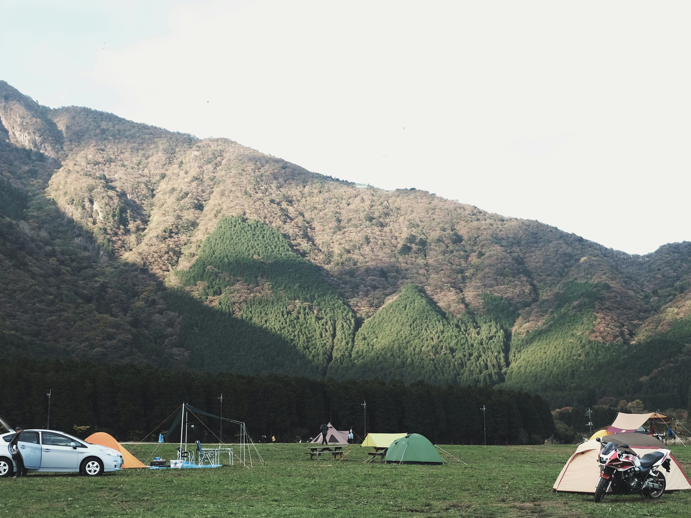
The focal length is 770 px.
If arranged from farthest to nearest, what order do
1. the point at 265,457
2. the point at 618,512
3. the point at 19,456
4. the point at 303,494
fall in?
the point at 265,457 > the point at 19,456 > the point at 303,494 > the point at 618,512

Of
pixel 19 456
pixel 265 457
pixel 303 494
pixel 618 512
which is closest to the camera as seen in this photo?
pixel 618 512

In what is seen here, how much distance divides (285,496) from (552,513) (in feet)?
27.9

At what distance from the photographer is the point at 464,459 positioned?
174ft

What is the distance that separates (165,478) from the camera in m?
31.2

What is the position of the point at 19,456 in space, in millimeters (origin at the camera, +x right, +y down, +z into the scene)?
(-12351, 7488, 29454)

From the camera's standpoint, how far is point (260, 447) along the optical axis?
6429 cm

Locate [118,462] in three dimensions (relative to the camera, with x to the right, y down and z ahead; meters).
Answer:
(-9.35, 8.40, 32.02)

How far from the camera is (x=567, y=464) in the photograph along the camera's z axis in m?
25.4

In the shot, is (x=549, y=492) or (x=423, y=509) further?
(x=549, y=492)

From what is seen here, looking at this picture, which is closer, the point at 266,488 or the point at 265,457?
the point at 266,488

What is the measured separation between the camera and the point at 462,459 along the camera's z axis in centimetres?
5341

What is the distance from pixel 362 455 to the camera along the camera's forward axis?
2126 inches

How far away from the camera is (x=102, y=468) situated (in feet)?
102

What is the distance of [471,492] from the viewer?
1020 inches

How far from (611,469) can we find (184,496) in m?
13.0

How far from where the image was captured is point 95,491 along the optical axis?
81.9 ft

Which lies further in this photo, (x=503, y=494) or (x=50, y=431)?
(x=50, y=431)

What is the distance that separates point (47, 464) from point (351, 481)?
11.8 metres

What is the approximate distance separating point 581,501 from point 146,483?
15.4m

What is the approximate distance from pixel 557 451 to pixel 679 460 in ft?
77.1

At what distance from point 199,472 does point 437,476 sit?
11.0 meters

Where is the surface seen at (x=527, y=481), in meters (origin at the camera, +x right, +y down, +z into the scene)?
(7.32, 8.94, 30.89)
